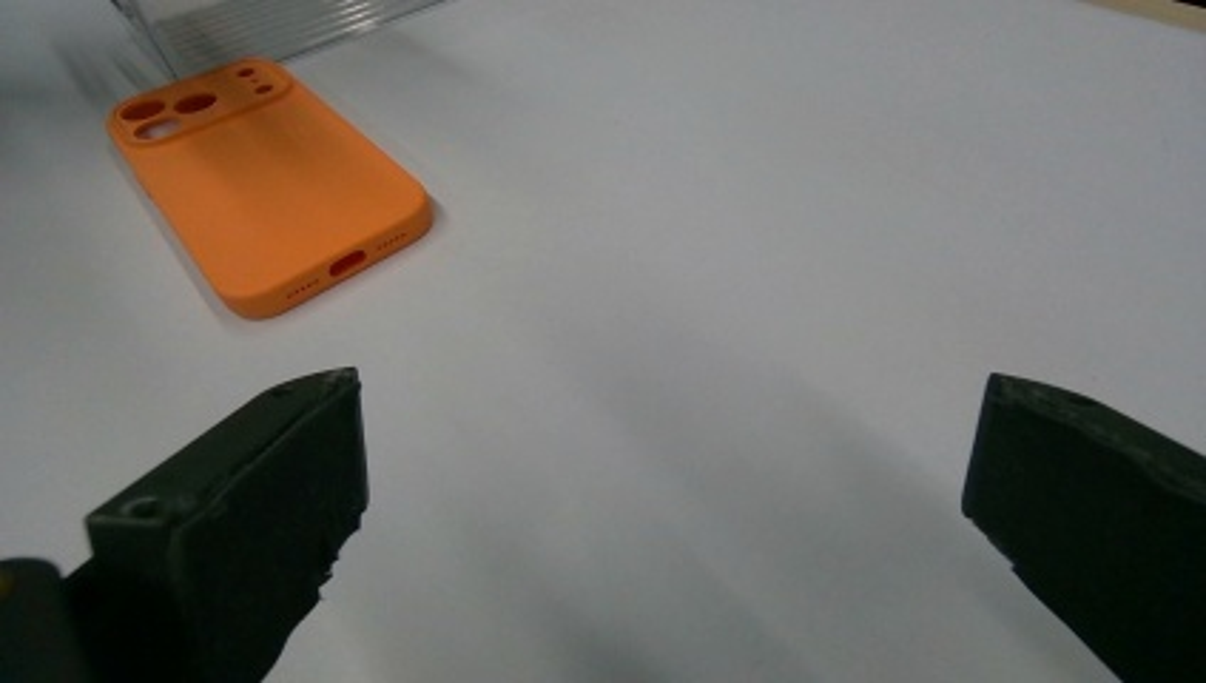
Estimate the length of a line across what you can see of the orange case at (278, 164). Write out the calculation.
Physical size: about 7.7 cm
Edges: (177, 232), (345, 120)
Size in the image = sqrt((345 - 177)^2 + (232 - 120)^2) = 202 px
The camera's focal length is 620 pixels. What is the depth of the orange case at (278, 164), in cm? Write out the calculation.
Depth = focal length * physical size / size in the image = 620 * 7.7 / 202 = 23.6 cm
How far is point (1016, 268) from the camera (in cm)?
19.4
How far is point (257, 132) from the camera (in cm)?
24.9
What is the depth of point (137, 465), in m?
0.167
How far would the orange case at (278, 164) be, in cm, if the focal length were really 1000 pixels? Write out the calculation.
Depth = focal length * physical size / size in the image = 1000 * 7.7 / 202 = 38.1 cm
